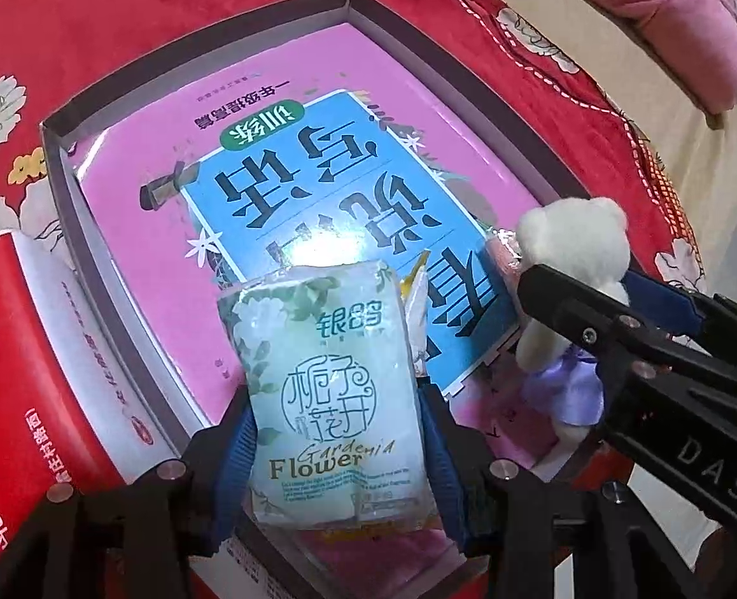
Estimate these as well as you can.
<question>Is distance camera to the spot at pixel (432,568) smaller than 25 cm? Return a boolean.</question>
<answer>True</answer>
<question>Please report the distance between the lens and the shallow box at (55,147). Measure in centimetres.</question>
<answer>14.9</answer>
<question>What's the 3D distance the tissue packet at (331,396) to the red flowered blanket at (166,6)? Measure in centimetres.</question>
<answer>32.5</answer>
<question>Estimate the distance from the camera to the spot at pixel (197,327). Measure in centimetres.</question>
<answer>15.9</answer>
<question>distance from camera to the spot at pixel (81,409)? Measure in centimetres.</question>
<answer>7.9</answer>
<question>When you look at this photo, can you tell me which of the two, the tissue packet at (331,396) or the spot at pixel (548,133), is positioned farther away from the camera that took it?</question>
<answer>spot at pixel (548,133)</answer>
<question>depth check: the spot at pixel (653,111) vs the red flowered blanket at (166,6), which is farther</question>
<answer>spot at pixel (653,111)</answer>
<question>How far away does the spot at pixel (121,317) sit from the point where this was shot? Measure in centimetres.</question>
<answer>14.0</answer>
